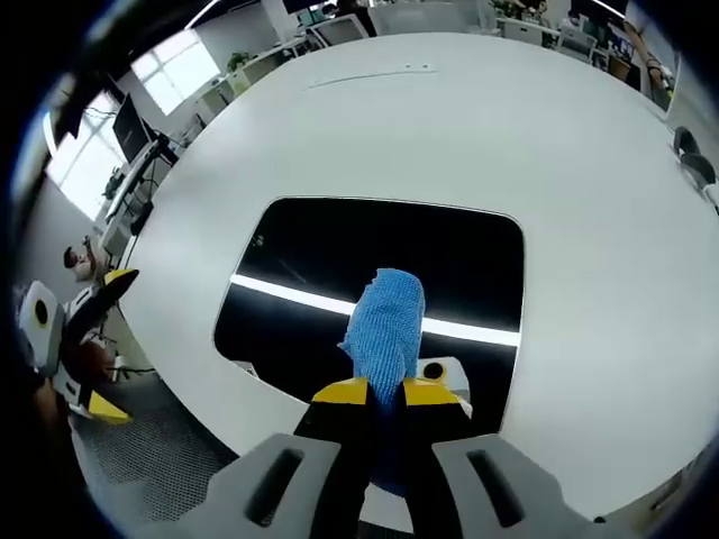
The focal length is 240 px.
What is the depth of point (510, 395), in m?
0.106
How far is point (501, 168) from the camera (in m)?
0.175
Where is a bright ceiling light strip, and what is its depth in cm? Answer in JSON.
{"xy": [475, 334], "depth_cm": 12.4}
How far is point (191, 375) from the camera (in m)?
0.164
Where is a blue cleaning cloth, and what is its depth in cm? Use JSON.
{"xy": [383, 336], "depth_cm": 10.3}
